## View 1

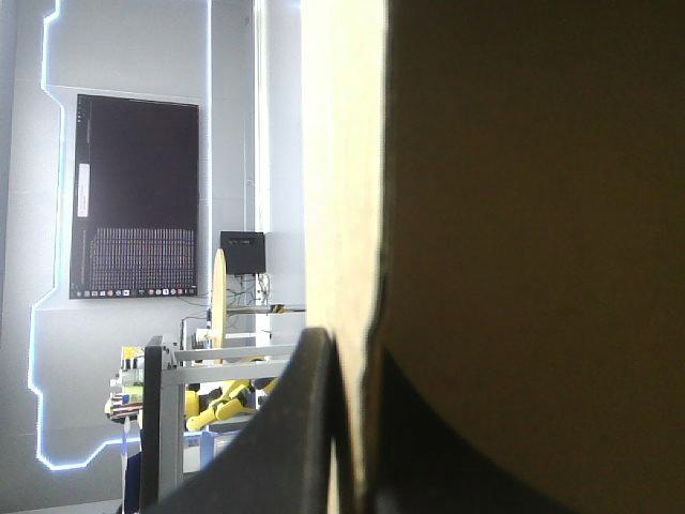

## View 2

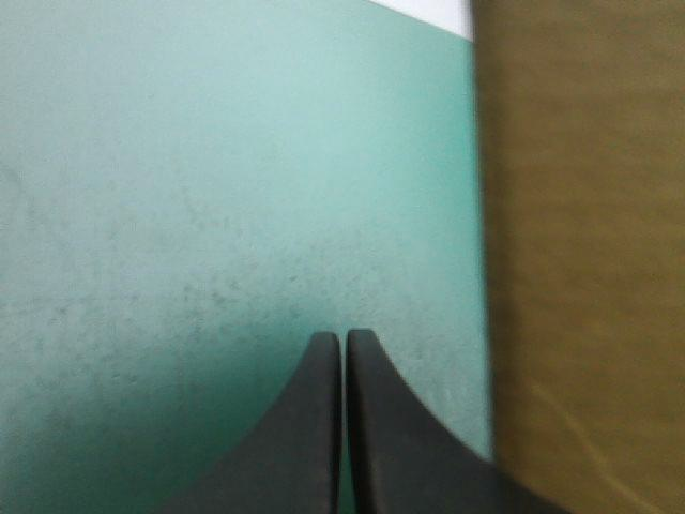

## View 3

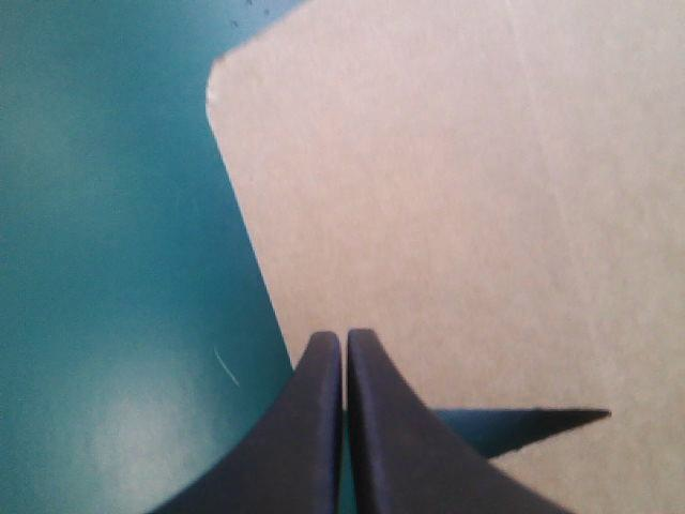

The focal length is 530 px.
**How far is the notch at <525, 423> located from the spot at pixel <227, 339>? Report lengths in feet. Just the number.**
0.4

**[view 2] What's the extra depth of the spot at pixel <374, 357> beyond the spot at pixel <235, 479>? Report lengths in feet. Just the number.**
0.1

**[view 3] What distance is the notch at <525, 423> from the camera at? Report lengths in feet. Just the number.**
0.7

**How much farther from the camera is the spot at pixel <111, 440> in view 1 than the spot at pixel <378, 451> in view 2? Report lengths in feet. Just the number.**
11.4

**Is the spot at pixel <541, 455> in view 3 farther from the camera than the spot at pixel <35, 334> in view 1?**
No.

